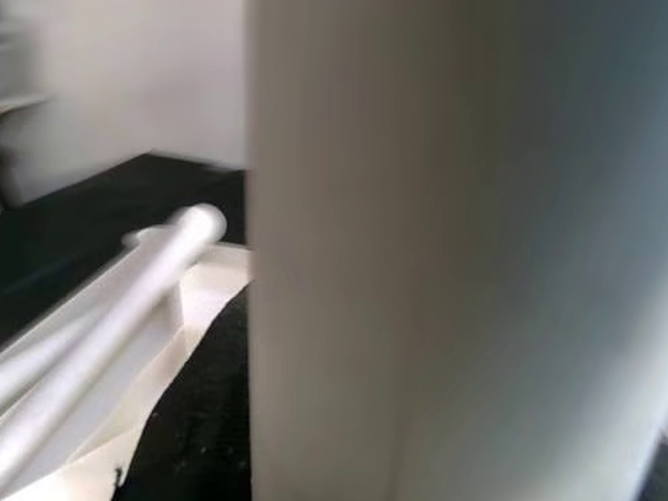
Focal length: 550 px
- distance camera to the surface at (352, 226) (millimeters): 58
- distance camera to the surface at (418, 6) (millimeters): 49
- distance camera to the surface at (628, 347) (millimeters): 63
- distance camera to the surface at (207, 460) (millimeters): 66
- distance camera to the surface at (372, 464) (millimeters): 65
- distance camera to the surface at (410, 437) (millimeters): 63
